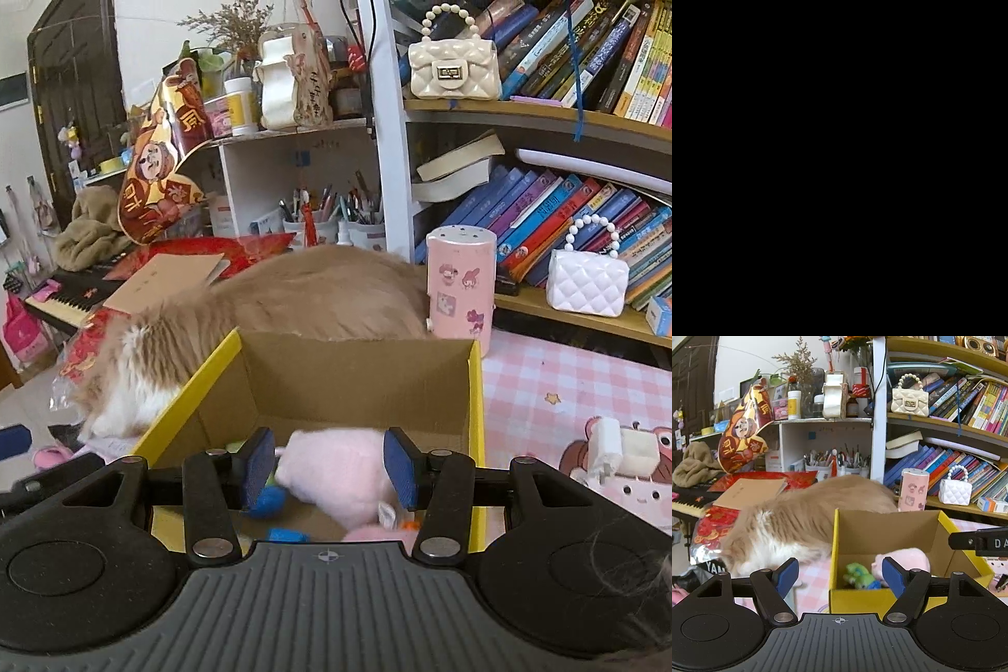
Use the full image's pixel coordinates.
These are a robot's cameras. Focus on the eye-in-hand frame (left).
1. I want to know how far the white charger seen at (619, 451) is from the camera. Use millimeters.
278 mm
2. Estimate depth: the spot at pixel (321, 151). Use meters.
0.885 m
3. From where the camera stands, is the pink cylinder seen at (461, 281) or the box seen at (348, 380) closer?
the box
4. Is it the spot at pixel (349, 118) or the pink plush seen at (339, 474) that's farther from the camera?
the spot at pixel (349, 118)
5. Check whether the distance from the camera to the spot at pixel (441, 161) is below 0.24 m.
no
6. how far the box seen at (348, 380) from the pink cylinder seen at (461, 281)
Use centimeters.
18.0 cm
